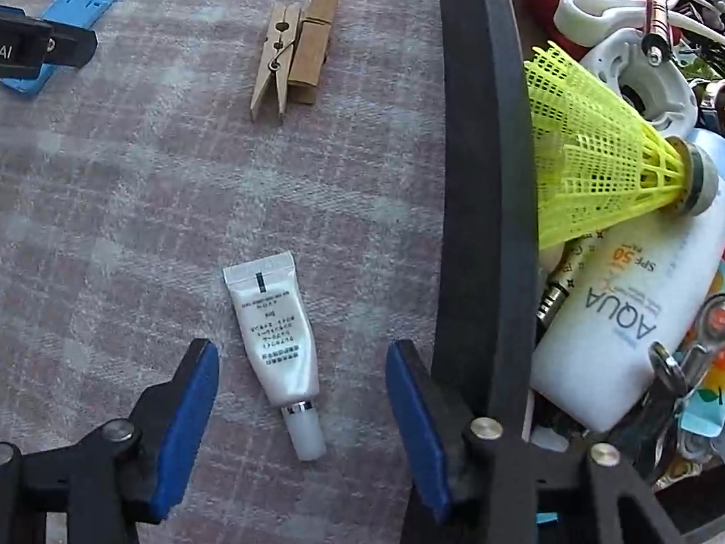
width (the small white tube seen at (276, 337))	0.8 inches
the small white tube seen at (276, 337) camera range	5.3 inches
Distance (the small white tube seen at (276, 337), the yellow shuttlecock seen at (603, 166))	4.3 inches
